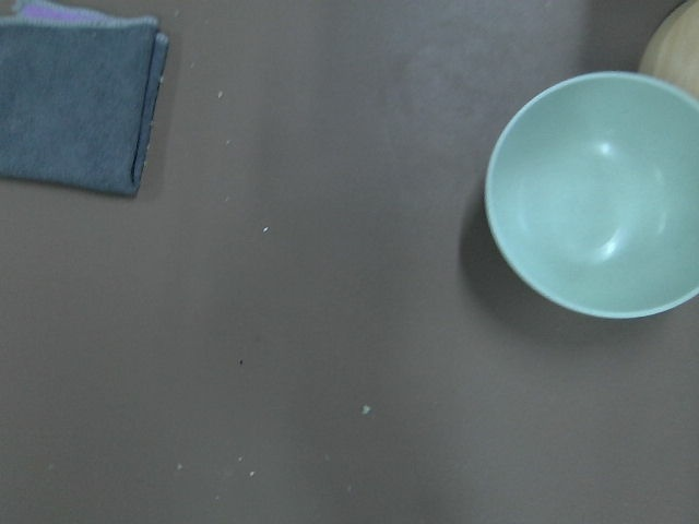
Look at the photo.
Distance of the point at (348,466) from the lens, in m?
0.331 meters
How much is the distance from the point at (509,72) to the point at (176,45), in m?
0.232 meters
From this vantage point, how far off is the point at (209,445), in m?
0.342 meters
